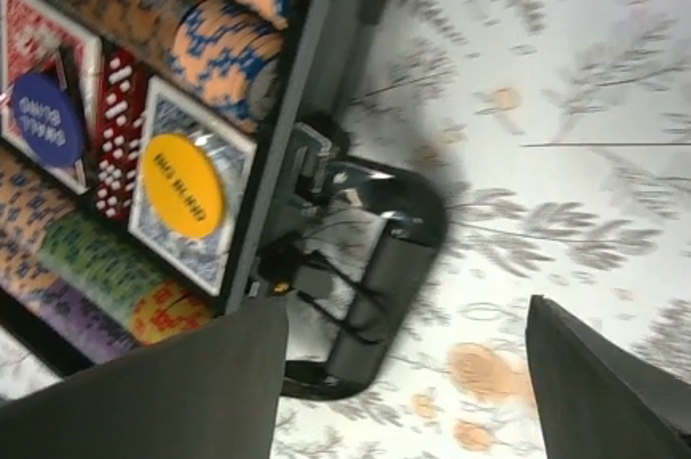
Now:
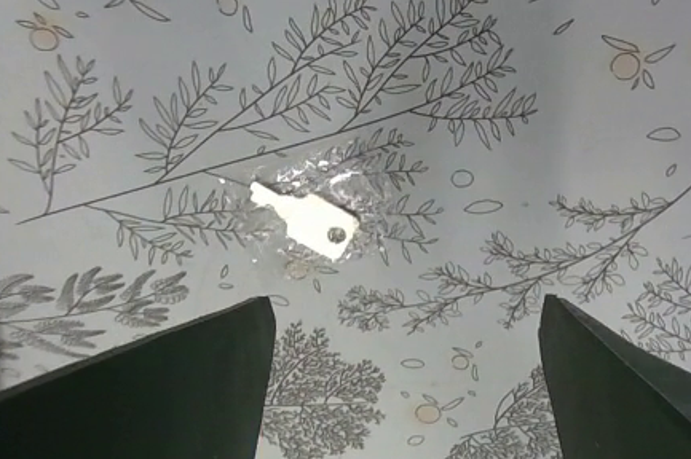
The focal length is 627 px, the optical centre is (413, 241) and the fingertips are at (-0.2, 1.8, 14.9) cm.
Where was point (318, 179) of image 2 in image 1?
out of view
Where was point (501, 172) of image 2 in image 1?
out of view
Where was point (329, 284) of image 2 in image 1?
out of view
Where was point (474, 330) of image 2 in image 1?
out of view
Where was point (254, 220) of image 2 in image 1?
out of view
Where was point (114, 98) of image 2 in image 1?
[674, 57]
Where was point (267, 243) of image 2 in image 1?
out of view
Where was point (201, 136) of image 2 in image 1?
out of view
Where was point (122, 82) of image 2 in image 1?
out of view
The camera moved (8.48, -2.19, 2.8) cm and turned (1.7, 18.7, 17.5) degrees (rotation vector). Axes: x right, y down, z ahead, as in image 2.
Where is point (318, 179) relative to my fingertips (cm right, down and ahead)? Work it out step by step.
Same point in image 1: out of view, so can't triangulate
Estimated depth ≈ 19.1 cm
Right of the camera = (x - centre x) × depth / focal length = (318 - 413) × 19.1 / 627 = -2.9 cm
Down from the camera = (y - centre y) × depth / focal length = (179 - 241) × 19.1 / 627 = -1.9 cm
From the fingertips = (right, down, depth) - fingertips = (-2.9, -1.9, 19.1) - (-0.2, 1.8, 14.9) = (-2.7, -3.7, 4.2) cm
Between the fingers? no
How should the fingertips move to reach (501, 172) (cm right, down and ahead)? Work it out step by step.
Same point in image 1: out of view, so can't triangulate
Estimated depth ≈ 18.7 cm
Right of the camera = (x - centre x) × depth / focal length = (501 - 413) × 18.7 / 627 = 2.6 cm
Down from the camera = (y - centre y) × depth / focal length = (172 - 241) × 18.7 / 627 = -2.1 cm
From the fingertips = (right, down, depth) - fingertips = (2.6, -2.1, 18.7) - (-0.2, 1.8, 14.9) = (2.8, -3.9, 3.8) cm
Between the fingers? no
